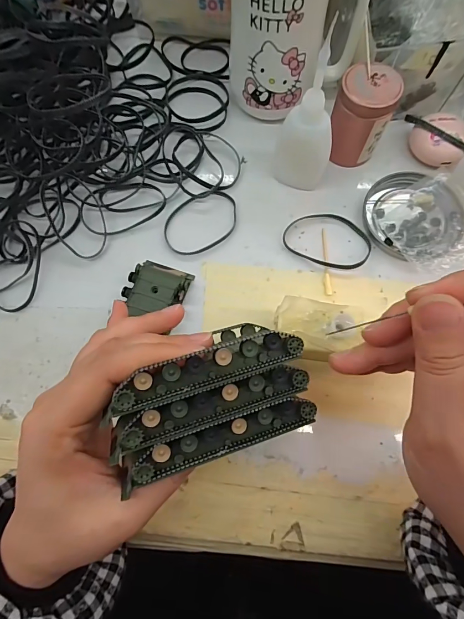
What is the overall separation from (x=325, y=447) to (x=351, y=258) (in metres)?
0.145

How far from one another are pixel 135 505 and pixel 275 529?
114mm

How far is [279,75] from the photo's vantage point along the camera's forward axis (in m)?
0.285

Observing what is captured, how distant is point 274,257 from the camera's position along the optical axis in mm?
291

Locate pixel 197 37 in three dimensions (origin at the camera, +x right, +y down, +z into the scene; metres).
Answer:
(-0.034, -0.273, 0.357)

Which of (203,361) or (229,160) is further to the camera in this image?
(229,160)

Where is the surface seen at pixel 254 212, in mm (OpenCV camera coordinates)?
(20, -82, 303)

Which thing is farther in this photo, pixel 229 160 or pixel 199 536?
pixel 229 160

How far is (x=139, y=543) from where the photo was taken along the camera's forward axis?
235mm

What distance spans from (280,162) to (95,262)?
0.569 feet

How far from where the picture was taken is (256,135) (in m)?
0.327

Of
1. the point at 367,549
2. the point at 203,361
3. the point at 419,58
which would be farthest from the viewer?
the point at 419,58

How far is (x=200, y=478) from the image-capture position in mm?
241

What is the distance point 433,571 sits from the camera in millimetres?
179

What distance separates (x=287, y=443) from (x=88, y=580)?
14.1cm

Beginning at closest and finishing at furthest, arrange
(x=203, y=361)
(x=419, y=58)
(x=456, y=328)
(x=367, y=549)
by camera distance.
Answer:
(x=456, y=328)
(x=203, y=361)
(x=367, y=549)
(x=419, y=58)

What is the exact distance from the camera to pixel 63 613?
7.20 inches

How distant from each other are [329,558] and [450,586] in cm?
7.3

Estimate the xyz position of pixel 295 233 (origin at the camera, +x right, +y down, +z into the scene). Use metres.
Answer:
(0.053, -0.063, 0.296)

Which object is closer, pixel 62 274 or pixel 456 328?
pixel 456 328

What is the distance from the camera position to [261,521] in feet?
0.761

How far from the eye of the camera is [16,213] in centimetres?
29.9

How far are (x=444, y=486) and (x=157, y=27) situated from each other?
0.438m
